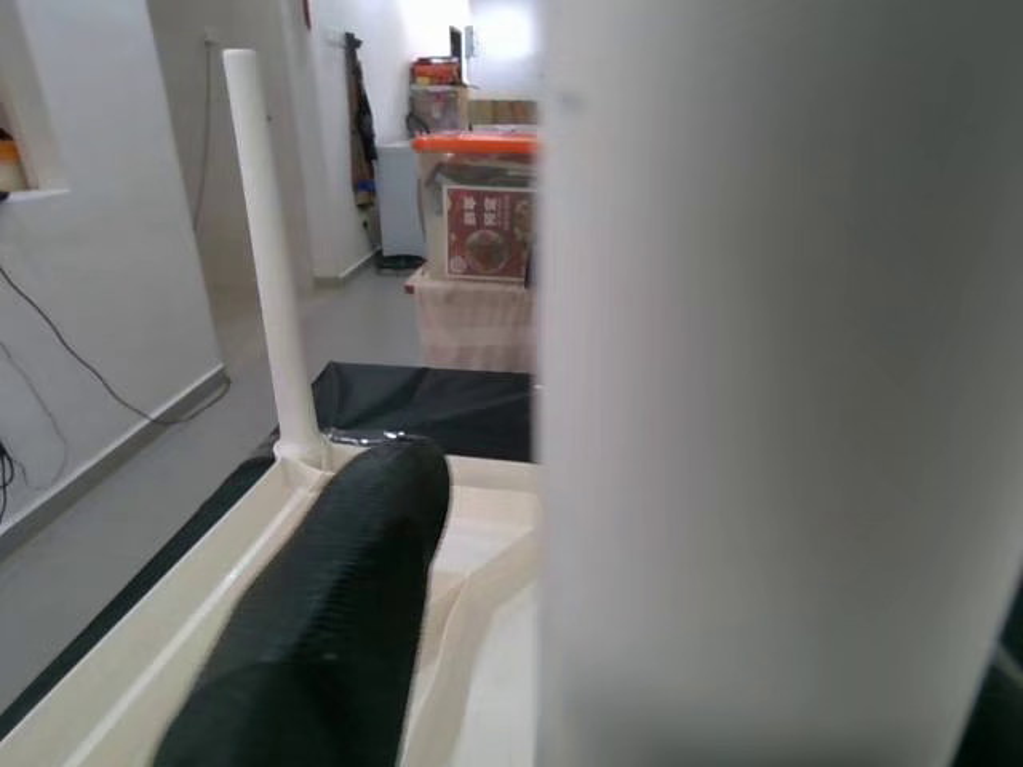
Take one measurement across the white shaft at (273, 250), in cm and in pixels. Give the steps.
Real span ≈ 34.2 cm
Edge pixels: (246, 49), (302, 461)
Apparent span = √((302 - 246)² + (461 - 49)²) = 416 px
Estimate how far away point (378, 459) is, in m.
0.09
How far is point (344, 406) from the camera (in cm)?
80.5
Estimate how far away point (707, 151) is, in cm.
5.3
